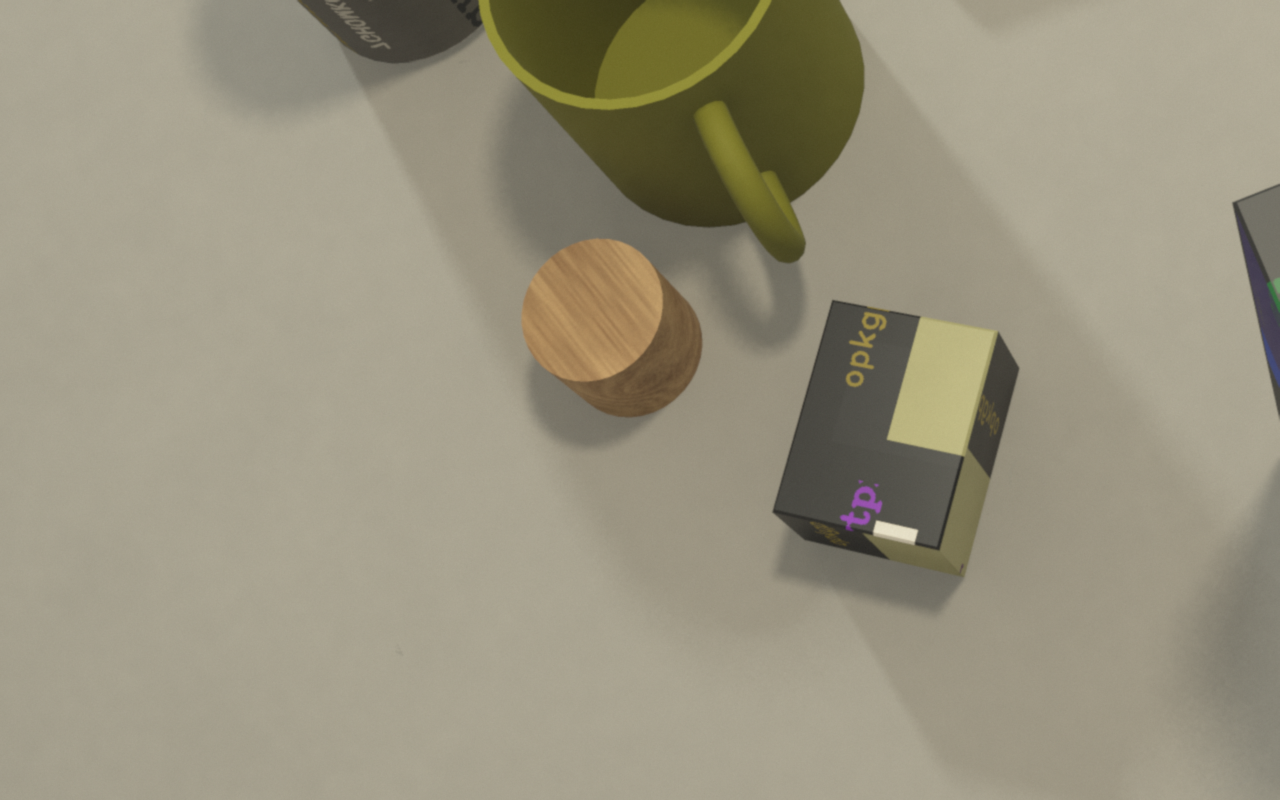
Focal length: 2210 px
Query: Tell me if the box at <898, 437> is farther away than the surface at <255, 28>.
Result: no
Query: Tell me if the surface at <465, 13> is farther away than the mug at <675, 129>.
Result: yes
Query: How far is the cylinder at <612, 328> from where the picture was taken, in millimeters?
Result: 636
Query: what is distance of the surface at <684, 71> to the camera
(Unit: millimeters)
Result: 691
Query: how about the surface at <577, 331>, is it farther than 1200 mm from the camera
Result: no
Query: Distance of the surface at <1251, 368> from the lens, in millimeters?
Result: 612
